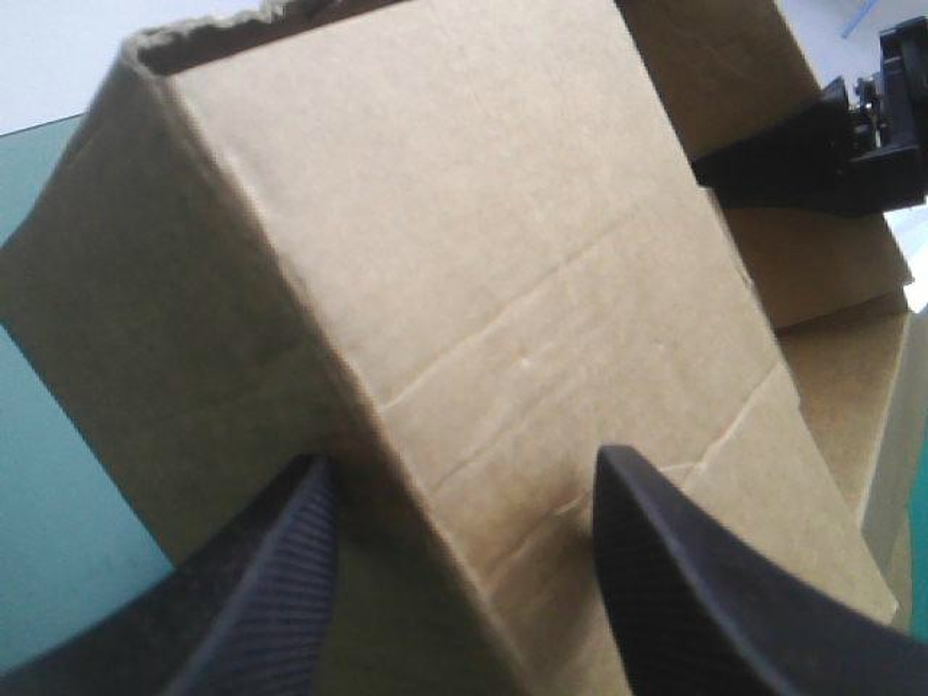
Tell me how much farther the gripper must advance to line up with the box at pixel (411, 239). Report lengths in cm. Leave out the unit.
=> 1.5
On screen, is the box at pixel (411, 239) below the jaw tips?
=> no
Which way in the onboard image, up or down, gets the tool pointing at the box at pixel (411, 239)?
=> up
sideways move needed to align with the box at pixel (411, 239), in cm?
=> 0.9 to the left
